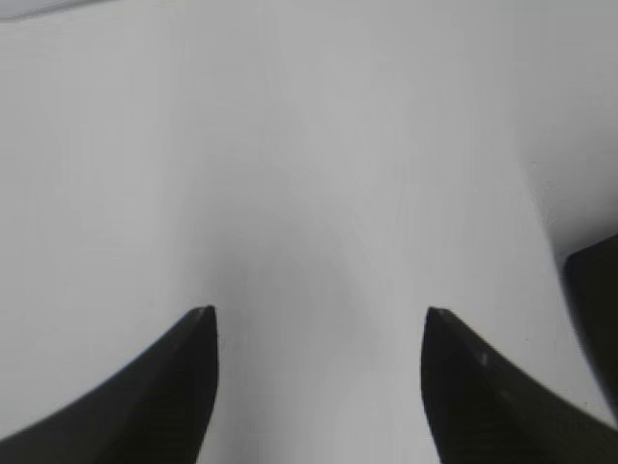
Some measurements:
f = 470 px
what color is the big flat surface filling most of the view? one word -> Gray
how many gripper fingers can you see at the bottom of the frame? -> Two gripper fingers are visible.
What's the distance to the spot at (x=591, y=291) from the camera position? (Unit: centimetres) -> 29.3 cm
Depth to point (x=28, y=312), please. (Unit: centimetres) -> 32.4 cm
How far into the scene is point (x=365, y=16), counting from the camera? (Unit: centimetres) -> 36.0 cm
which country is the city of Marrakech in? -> Morocco
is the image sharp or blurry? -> It's blurry, with soft edges throughout.
